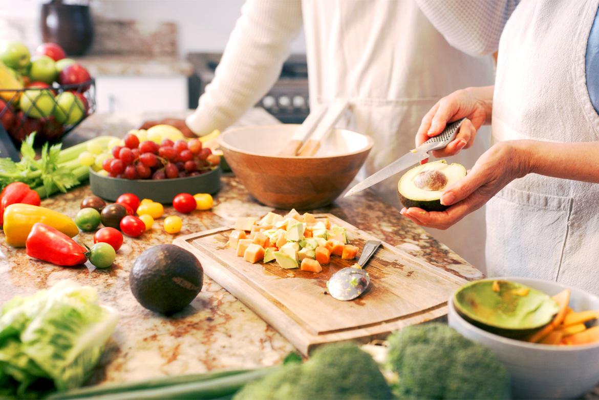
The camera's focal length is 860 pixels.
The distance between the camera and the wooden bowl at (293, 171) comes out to 1.45 m.
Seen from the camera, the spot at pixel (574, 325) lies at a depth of 0.96 m.
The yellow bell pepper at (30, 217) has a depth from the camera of 1.31 m.
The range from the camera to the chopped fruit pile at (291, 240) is 1.25 m.
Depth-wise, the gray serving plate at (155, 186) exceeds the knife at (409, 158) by 0.27 m.
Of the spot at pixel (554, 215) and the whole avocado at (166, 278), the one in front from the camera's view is the whole avocado at (166, 278).
